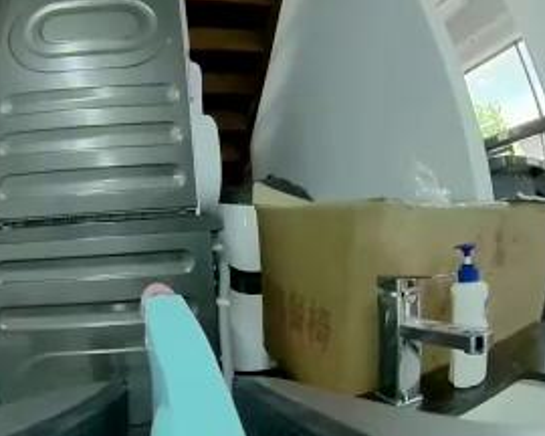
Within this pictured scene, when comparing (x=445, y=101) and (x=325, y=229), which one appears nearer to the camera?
(x=325, y=229)

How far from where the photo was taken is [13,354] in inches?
16.58

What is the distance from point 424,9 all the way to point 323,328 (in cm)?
109.7

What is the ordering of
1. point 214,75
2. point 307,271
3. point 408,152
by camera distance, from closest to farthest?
point 307,271, point 408,152, point 214,75

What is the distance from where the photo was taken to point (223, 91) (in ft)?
6.141

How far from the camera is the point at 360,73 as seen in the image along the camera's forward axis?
1.320 m

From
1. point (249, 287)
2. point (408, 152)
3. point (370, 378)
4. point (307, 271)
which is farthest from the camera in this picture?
point (249, 287)

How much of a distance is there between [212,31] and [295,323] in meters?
1.680

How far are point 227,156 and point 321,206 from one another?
1.883 metres

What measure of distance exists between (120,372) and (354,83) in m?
1.426

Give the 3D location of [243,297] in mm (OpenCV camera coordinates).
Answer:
(-113, 332, 1249)

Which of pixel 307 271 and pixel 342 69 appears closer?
pixel 307 271

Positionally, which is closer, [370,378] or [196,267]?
[370,378]

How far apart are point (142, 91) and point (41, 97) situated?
225 mm

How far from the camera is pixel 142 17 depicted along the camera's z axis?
620 mm

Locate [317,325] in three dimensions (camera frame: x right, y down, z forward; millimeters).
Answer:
(95, 210, 598)

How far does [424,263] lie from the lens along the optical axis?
1.540ft

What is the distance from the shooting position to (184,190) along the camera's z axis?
61.6 centimetres

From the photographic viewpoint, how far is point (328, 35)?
1485mm

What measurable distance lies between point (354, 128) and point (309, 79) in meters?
0.499

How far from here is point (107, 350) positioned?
505 mm

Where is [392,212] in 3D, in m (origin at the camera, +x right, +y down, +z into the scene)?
(0.184, -0.008, 0.480)

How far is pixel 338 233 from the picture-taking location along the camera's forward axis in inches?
21.99
